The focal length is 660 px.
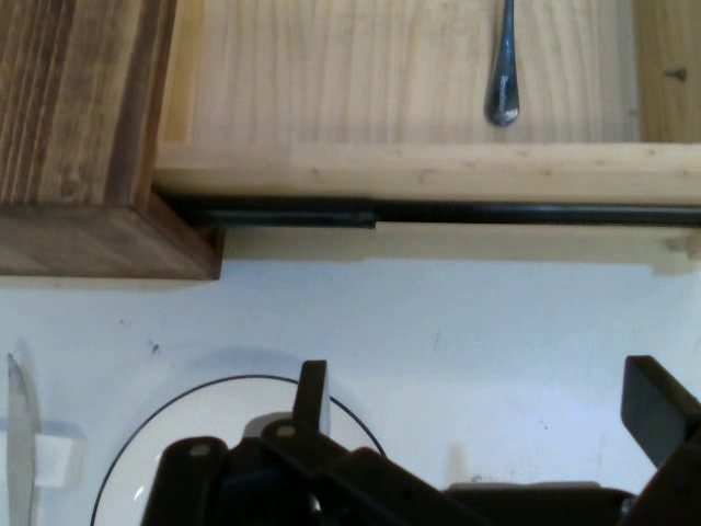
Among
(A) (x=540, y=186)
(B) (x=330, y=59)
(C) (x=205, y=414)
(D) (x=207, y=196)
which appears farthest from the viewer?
(B) (x=330, y=59)

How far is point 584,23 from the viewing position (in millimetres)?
443

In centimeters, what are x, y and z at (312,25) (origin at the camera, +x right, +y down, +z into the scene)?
(-2.7, -16.6, 46.7)

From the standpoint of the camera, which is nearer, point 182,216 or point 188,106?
point 182,216

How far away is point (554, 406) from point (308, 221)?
0.599 feet

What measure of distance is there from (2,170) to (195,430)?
18.4 cm

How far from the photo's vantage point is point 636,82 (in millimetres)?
427

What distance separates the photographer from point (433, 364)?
0.413 m

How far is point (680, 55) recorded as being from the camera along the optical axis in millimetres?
377

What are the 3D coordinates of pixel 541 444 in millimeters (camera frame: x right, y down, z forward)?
(112, 107, 391)

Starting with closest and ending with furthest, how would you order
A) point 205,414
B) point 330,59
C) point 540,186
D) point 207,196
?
point 540,186 < point 207,196 < point 205,414 < point 330,59

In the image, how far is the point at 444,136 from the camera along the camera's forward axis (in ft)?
1.422

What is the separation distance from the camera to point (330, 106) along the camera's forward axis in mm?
448

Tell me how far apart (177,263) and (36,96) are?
4.78 inches

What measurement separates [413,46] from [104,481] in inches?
13.55

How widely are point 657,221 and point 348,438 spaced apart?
21.2 cm

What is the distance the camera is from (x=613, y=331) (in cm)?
40.5

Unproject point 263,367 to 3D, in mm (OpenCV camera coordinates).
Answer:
(-56, 68, 427)

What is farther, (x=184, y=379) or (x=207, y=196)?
(x=184, y=379)

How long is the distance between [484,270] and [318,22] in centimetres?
20.9

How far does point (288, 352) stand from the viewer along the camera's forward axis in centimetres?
42.8

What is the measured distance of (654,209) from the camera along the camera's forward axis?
0.357 meters

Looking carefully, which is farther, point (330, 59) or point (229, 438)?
point (330, 59)
